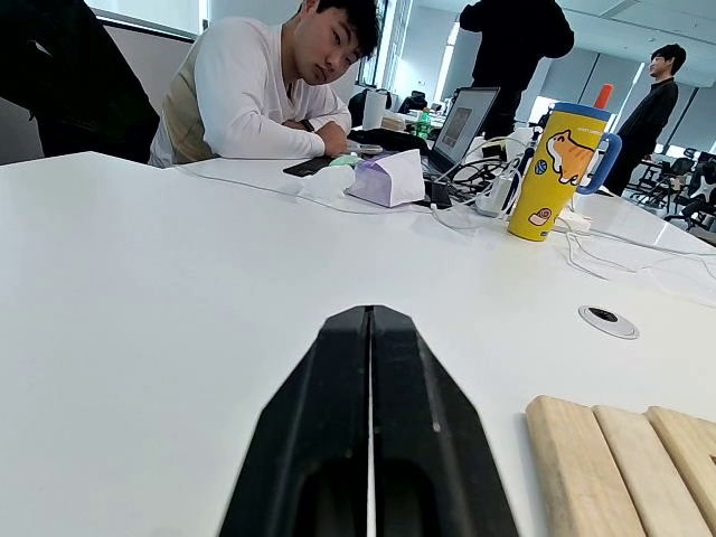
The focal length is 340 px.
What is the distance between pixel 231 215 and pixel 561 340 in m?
0.401

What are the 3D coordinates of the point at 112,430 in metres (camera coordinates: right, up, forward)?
(-0.123, -0.067, 0.165)

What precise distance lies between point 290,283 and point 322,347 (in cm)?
25.2

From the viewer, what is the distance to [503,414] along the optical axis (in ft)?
0.726

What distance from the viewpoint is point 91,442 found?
158 mm

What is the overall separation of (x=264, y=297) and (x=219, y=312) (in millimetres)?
41

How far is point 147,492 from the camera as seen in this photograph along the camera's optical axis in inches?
5.68

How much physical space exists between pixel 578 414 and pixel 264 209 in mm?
428

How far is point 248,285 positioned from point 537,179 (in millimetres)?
497

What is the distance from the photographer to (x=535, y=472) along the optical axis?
18.7 cm

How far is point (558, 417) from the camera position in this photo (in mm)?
198

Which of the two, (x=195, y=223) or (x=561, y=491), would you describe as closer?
(x=561, y=491)

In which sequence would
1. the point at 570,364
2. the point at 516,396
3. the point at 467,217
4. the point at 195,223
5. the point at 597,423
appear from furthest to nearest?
the point at 467,217
the point at 195,223
the point at 570,364
the point at 516,396
the point at 597,423

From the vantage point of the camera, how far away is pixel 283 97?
93.1cm

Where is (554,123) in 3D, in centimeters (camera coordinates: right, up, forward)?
(29.1, 26.2, 52.4)

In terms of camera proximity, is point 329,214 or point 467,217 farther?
point 467,217

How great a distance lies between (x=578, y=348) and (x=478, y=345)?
0.104 metres

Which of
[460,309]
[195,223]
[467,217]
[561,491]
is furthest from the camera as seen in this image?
[467,217]

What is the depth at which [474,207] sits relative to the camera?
721mm

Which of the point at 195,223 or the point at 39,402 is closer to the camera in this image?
the point at 39,402

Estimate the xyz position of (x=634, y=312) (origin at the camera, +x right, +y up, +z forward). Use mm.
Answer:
(321, -23, 405)

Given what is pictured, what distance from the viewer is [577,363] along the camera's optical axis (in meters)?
0.290

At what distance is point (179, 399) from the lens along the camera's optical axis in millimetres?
187
